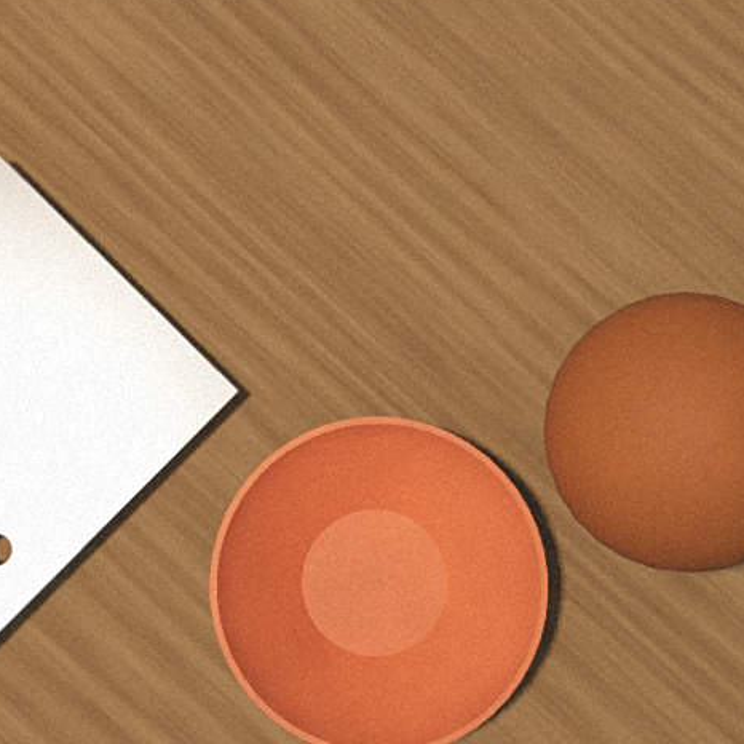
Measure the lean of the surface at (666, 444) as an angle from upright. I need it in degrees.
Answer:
67°
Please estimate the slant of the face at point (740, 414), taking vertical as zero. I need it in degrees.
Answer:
81°
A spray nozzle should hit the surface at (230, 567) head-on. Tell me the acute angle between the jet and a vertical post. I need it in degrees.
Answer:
55°
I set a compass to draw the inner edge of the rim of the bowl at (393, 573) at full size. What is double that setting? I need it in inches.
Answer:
3 in
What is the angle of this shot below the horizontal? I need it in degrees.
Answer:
84°
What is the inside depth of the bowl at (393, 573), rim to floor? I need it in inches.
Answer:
1 in
